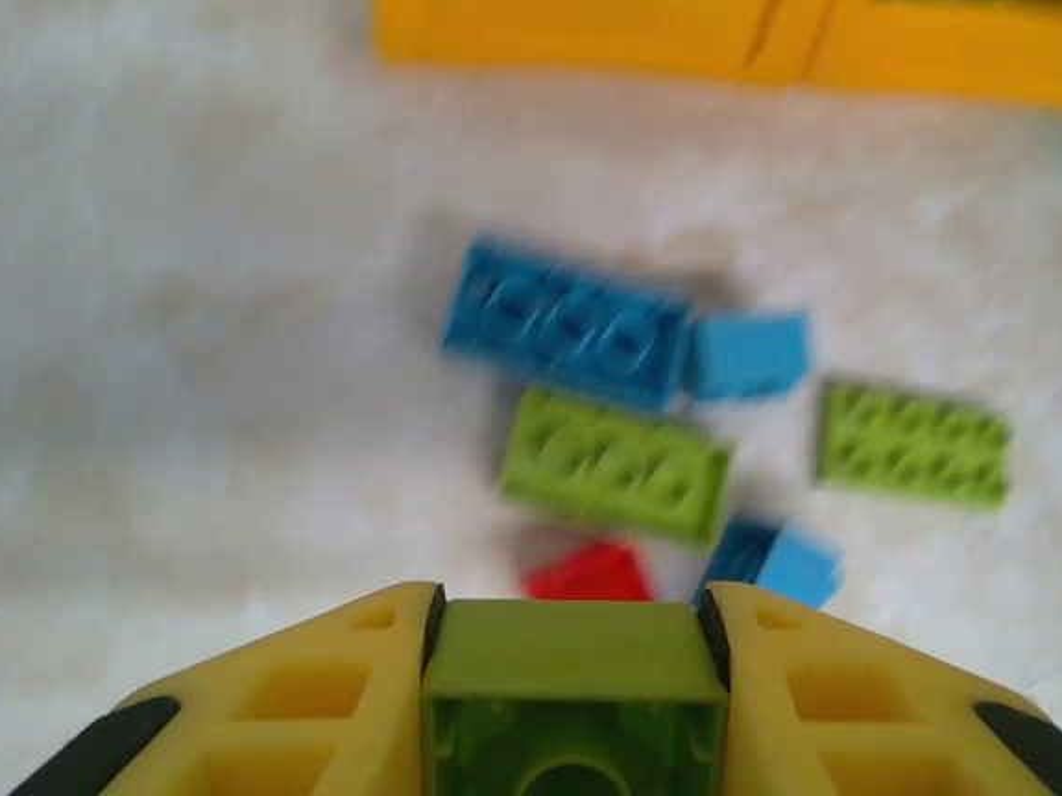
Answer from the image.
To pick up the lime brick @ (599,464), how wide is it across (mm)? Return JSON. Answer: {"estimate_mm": 31}
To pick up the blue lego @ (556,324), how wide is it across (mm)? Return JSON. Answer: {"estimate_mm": 32}
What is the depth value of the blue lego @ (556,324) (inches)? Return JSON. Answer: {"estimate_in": 7.7}
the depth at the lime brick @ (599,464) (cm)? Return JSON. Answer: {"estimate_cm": 20.2}
